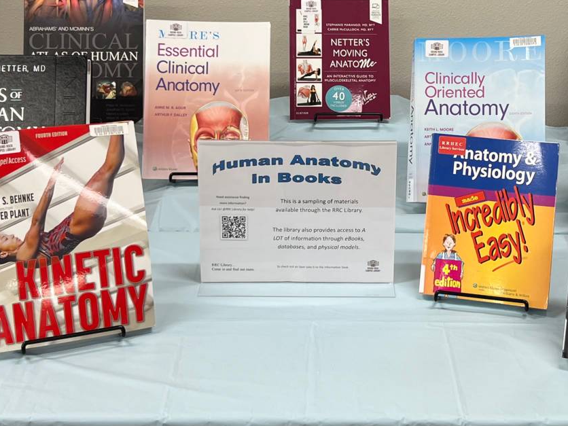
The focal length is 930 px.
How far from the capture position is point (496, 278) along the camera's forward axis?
1.38 m

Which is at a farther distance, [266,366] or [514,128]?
[514,128]

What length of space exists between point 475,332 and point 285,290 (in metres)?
0.29

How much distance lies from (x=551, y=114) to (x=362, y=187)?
995 mm

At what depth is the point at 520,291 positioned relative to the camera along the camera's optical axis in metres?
1.37

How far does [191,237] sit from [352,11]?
68 centimetres

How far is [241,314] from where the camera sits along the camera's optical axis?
1.39 metres

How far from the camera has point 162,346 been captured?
4.34ft

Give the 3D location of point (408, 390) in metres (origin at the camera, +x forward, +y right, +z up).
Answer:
(1.22, 0.16, -0.22)

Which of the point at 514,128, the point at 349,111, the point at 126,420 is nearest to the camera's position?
the point at 126,420

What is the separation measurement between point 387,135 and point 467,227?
626 mm

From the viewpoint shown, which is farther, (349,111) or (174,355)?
(349,111)

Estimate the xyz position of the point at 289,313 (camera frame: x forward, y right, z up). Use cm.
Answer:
(139, 1, -15)

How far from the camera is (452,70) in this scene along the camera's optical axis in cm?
169

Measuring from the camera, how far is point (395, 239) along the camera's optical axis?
1530 mm

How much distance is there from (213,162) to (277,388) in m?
0.36

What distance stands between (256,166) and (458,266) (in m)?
0.33

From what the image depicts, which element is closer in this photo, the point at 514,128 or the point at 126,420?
the point at 126,420

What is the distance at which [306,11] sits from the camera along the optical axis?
1999mm

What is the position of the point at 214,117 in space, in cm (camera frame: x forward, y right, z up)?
(179, -13, 18)

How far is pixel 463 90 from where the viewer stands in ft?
5.53

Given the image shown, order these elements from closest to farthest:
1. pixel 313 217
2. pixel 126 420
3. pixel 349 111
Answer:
pixel 126 420 → pixel 313 217 → pixel 349 111

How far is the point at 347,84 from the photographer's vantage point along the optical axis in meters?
2.02
